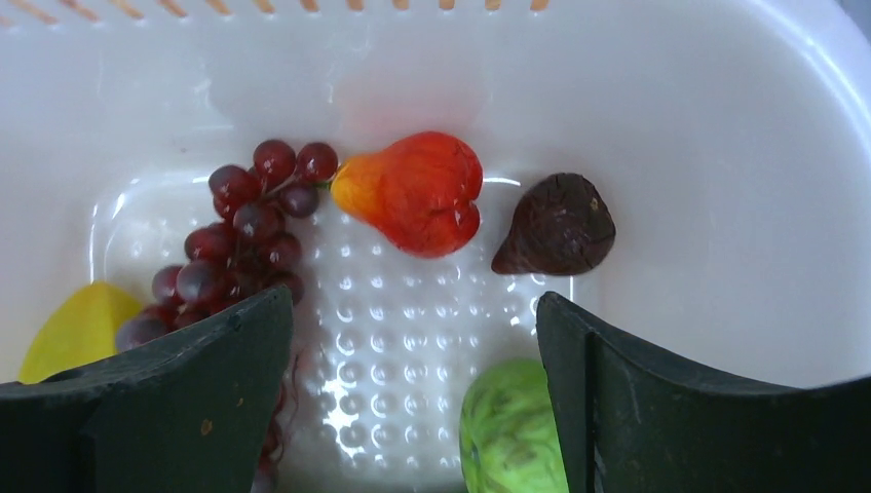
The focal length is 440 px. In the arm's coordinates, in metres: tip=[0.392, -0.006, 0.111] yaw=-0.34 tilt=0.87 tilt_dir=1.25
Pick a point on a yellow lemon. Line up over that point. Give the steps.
Yellow lemon: at (74, 341)
Spot straight below the gripper: (426, 275)
Gap right in the image: about -0.165 m
Gap up in the image: about -0.028 m
Image right, in the arm's axes = (cos(yaw), sin(yaw)) = (cos(-0.34), sin(-0.34)) = (0.943, -0.333)
Image up, in the arm's axes = (-sin(yaw), cos(yaw)) = (0.333, 0.943)
Move = gap right * image right + gap up * image up = -0.165 * (0.943, -0.333) + (-0.028) * (0.333, 0.943) = (-0.165, 0.029) m
New position = tip + move = (0.392, -0.006) + (-0.165, 0.029) = (0.227, 0.023) m
Length of the move = sqrt((-0.165)^2 + 0.029^2) = 0.168 m
Lined up before moving (within 0.02 m)? 0.168 >= 0.02, so no
